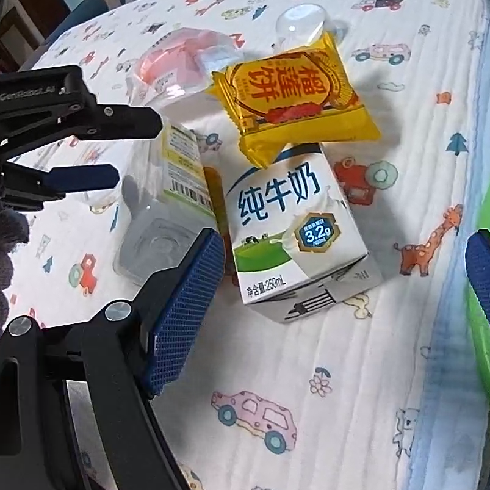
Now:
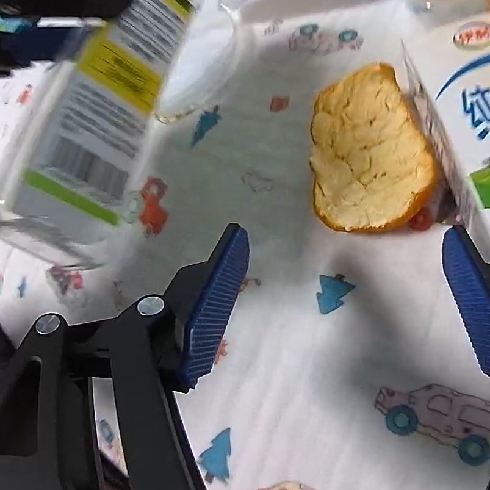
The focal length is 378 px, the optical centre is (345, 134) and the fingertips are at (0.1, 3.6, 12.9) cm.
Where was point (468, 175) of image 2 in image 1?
[233, 250]
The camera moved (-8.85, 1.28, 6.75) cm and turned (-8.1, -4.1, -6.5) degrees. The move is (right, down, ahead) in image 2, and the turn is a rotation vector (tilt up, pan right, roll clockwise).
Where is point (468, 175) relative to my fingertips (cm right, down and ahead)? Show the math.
Match in image 1: (233, 250)
Lens distortion: too large to triangulate
Estimated depth ≈ 11.8 cm
Right of the camera ≈ 4.0 cm
Down from the camera ≈ 1.3 cm
From the fingertips = (right, down, depth) - fingertips = (4.0, 1.3, 11.8) - (0.1, 3.6, 12.9) = (3.9, -2.3, -1.1) cm
Between the fingers? no
